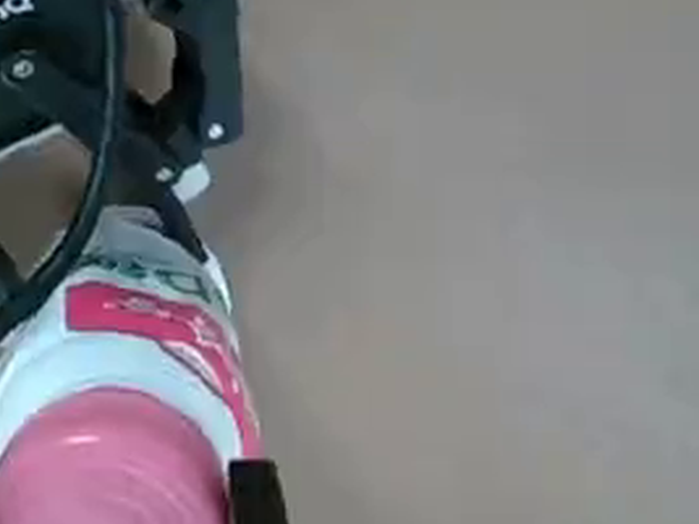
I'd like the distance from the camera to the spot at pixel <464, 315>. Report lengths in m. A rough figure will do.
Around 0.36 metres.
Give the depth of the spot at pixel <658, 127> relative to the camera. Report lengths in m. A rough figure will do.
Around 0.37 metres.
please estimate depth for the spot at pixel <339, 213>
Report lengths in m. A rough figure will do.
Around 0.35 metres.
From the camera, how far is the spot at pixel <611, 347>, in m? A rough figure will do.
Around 0.38 metres.
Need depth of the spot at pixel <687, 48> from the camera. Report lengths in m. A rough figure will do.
Around 0.36 metres.
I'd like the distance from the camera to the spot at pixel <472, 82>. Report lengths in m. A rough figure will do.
Around 0.35 metres.
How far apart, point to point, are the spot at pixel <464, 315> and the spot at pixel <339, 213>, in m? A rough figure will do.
Around 0.06 metres.
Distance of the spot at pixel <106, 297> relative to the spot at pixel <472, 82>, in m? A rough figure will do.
Around 0.20 metres.
